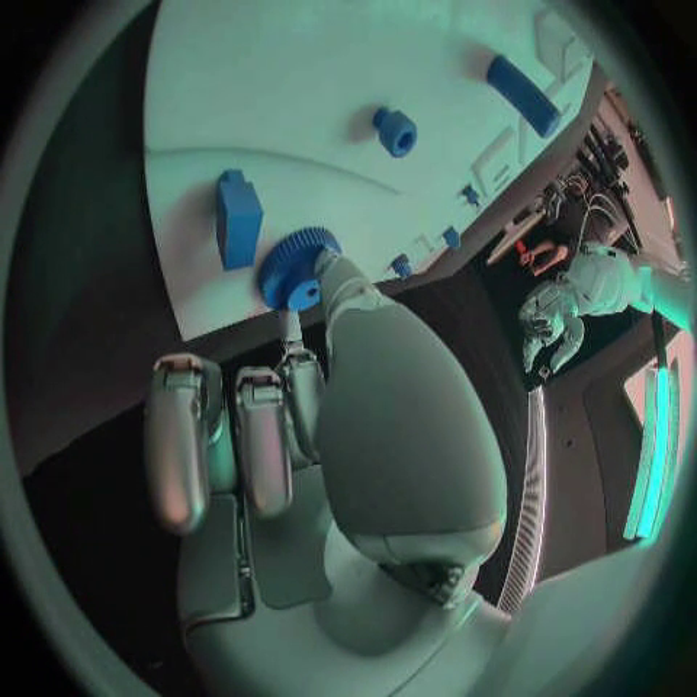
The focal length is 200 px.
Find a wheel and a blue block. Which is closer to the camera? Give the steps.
Wheel: pixel (298, 267), depth ~ 11.3 cm
Blue block: pixel (238, 218), depth ~ 5.1 cm
Depths: 5.1 < 11.3
Answer: blue block
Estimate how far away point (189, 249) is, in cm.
6.9
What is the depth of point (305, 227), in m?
0.106
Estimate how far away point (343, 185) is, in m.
0.093
